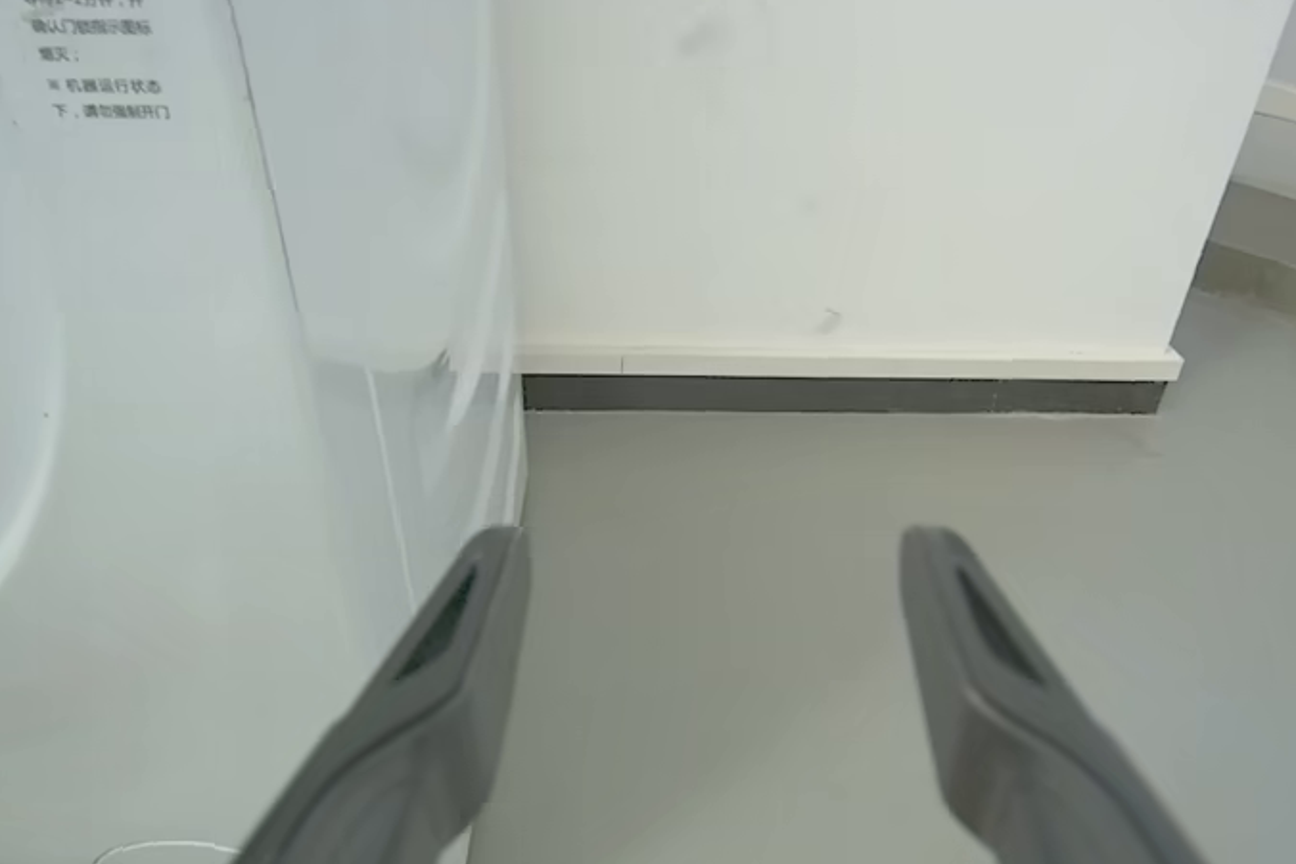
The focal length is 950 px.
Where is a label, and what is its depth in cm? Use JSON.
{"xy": [79, 20], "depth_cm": 23.1}
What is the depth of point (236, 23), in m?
0.239
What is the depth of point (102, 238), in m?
0.265
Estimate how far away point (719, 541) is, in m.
0.858
